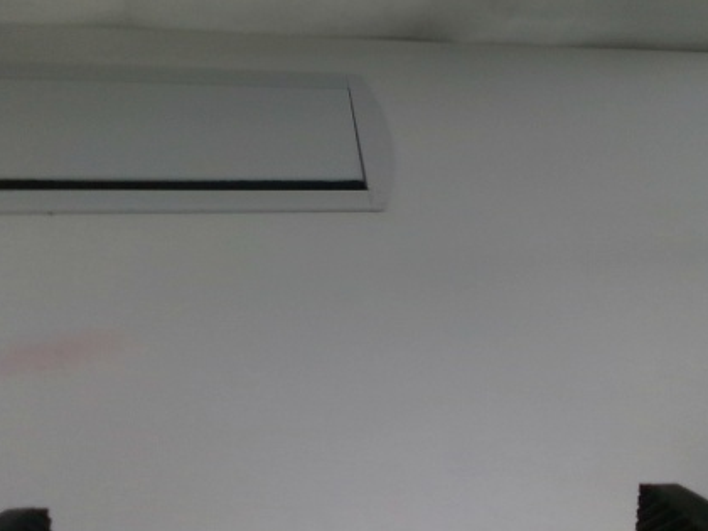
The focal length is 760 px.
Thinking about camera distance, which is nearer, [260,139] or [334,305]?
[334,305]

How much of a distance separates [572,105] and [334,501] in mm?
327

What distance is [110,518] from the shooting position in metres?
0.342

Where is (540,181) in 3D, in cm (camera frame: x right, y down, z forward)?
(12.0, -5.4, 48.9)

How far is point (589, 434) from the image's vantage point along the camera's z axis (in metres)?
0.389

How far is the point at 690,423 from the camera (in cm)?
39.9

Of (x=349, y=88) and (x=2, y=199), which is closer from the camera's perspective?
(x=2, y=199)

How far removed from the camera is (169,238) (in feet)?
1.405

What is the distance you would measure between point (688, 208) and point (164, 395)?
343mm

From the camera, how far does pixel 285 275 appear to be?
42.4 centimetres

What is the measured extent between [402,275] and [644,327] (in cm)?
14.2

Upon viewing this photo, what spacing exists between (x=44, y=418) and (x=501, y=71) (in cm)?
37.4

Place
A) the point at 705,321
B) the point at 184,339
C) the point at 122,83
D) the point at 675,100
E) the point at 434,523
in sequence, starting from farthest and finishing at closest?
the point at 675,100, the point at 122,83, the point at 705,321, the point at 184,339, the point at 434,523

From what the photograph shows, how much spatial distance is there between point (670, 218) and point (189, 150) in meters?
0.304

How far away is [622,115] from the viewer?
53.0 centimetres

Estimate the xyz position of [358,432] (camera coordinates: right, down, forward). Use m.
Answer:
(0.002, 0.083, 0.376)

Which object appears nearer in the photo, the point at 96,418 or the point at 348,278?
the point at 96,418

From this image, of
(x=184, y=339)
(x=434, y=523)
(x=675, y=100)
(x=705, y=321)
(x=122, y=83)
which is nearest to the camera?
(x=434, y=523)

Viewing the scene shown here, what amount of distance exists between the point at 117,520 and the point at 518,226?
27.6 cm

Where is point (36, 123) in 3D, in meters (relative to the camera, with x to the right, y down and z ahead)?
(-0.189, -0.084, 0.464)

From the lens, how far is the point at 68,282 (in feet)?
1.328

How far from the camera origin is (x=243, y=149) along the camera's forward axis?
473 millimetres

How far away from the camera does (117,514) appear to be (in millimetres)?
343
